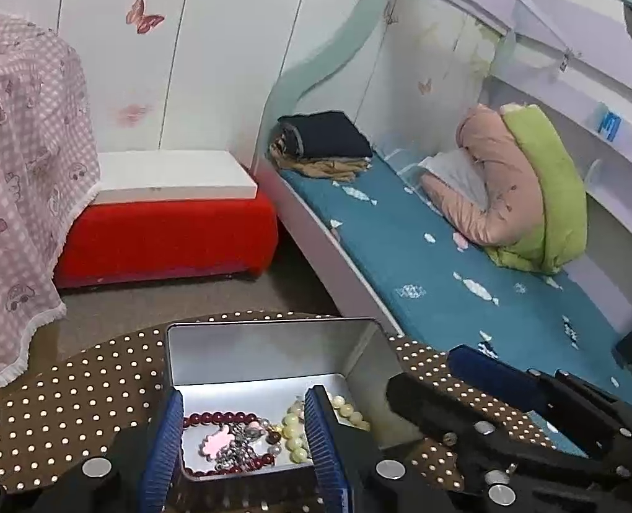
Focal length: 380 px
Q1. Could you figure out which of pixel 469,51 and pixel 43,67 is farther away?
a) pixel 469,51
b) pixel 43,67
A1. a) pixel 469,51

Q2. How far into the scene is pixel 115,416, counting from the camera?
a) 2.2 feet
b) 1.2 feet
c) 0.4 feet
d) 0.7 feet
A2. d) 0.7 feet

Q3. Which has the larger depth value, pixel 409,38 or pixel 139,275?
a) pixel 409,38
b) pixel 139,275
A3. a) pixel 409,38

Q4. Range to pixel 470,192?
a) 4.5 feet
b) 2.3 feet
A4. a) 4.5 feet

